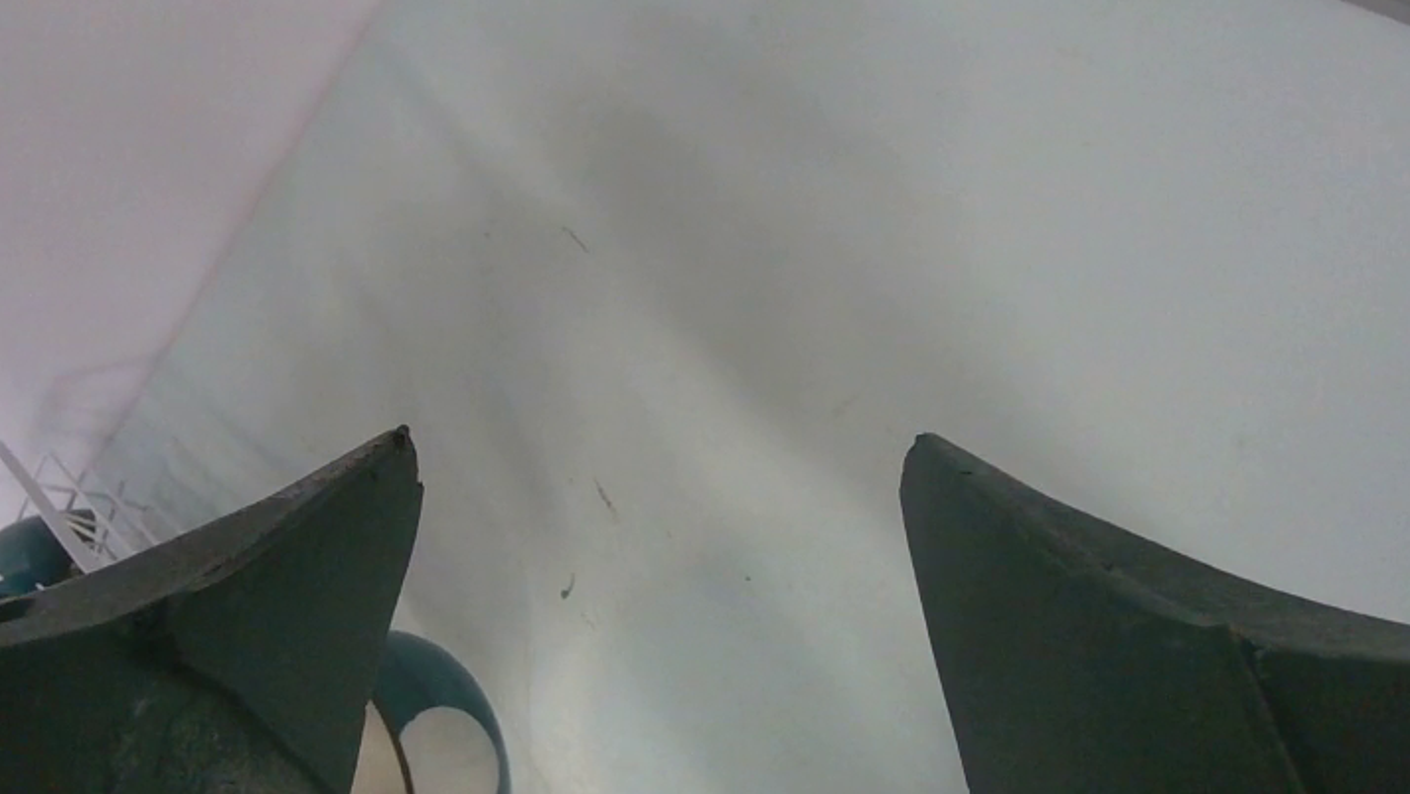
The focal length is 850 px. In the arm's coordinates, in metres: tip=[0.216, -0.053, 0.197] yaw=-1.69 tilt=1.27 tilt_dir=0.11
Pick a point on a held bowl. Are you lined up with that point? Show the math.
Held bowl: at (451, 735)
Spot straight below the gripper: (987, 538)
Offset right in the image ≈ -0.141 m
Offset up in the image ≈ -0.062 m
Image right, in the arm's axes = (cos(yaw), sin(yaw)) = (cos(-1.69), sin(-1.69)) = (-0.119, -0.993)
Image up, in the arm's axes = (-sin(yaw), cos(yaw)) = (0.993, -0.119)
Move = offset right × image right + offset up × image up = -0.141 × (-0.119, -0.993) + (-0.062) × (0.993, -0.119) = (-0.045, 0.147) m
Target = tip + move = (0.216, -0.053) + (-0.045, 0.147) = (0.171, 0.094) m
Distance to move = √((-0.045)² + 0.147²) = 0.154 m
Lined up (within 0.02 m)? 0.154 ≥ 0.02, so no
